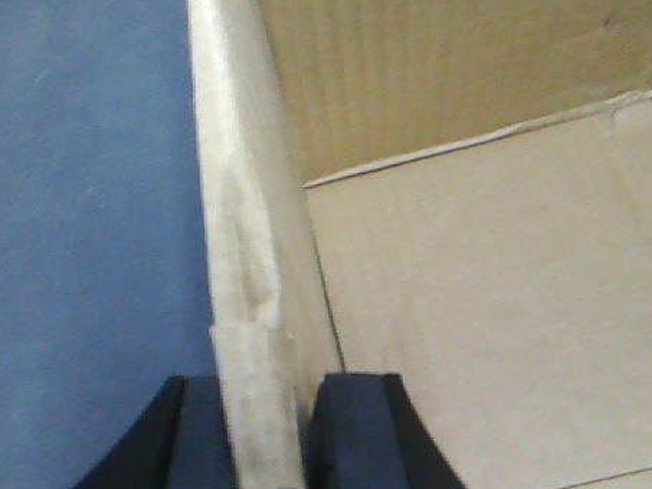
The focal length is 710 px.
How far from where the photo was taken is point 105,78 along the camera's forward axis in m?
0.529

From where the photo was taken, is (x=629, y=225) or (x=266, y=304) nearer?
(x=266, y=304)

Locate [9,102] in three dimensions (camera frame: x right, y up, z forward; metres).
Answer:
(-0.242, 0.109, 0.530)

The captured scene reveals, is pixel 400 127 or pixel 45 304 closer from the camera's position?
pixel 400 127

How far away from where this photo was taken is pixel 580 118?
334 mm

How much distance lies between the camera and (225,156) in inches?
4.14

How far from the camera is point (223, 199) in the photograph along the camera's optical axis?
0.336 feet

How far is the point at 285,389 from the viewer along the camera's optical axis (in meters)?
0.093

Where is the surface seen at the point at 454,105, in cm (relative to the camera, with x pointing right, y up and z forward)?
(5.5, 6.0, 31.0)

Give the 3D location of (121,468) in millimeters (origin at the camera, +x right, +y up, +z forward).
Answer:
(-24, -26, 83)

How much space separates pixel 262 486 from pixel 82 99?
488mm

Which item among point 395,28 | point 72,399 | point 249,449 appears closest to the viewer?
point 249,449

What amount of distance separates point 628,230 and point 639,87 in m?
0.068

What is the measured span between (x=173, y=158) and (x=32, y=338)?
0.141 metres

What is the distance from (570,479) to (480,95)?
0.155m

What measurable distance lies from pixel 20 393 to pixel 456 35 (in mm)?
315

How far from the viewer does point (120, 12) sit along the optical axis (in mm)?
560

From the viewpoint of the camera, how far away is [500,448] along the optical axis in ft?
0.932

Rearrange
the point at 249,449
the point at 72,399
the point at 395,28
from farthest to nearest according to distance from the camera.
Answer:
1. the point at 72,399
2. the point at 395,28
3. the point at 249,449

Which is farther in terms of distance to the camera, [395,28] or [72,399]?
[72,399]

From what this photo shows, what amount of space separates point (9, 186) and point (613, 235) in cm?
38.6

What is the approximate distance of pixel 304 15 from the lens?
243 millimetres

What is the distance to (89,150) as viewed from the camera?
0.493 metres
